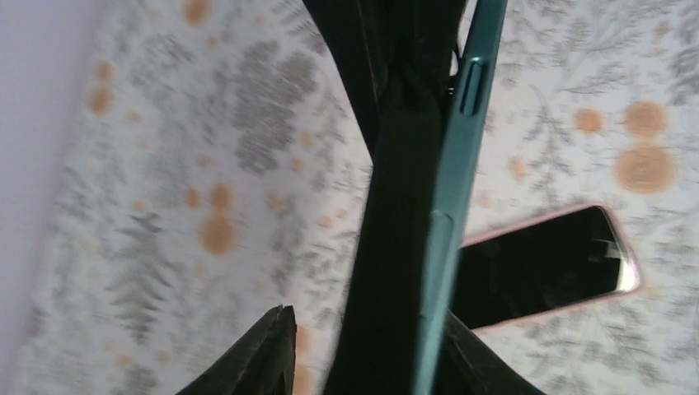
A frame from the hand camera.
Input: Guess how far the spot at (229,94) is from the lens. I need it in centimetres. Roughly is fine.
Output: 41 centimetres from the camera.
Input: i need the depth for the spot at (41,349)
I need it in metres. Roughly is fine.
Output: Depth: 0.46 metres.
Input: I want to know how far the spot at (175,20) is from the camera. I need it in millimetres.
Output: Looks like 446 millimetres.
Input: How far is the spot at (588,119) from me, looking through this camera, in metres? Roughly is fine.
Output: It's roughly 0.29 metres from the lens.
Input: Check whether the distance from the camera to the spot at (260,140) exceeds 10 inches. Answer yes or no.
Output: yes
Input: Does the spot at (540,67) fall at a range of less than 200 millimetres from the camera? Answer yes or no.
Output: no
